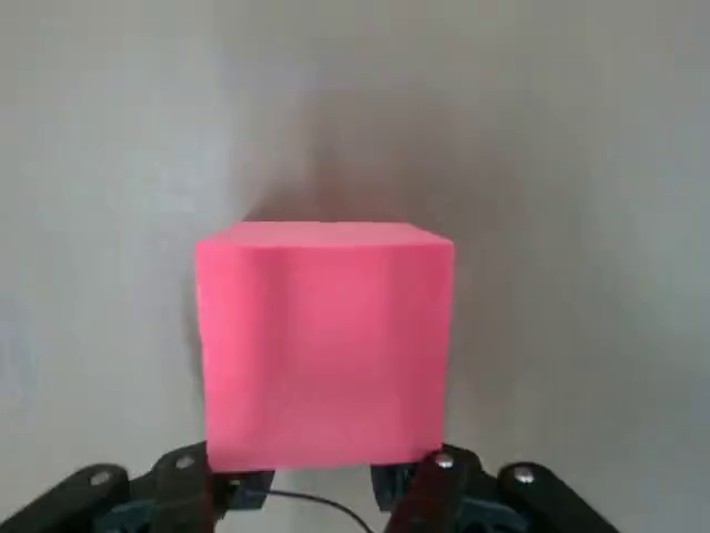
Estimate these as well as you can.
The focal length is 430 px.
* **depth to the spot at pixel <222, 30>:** 145mm
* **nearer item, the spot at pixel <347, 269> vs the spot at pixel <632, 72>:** the spot at pixel <347, 269>
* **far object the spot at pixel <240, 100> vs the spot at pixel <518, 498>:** the spot at pixel <240, 100>
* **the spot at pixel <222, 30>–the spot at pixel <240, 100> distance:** 23mm
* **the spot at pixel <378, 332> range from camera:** 101mm
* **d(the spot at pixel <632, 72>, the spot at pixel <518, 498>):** 160mm
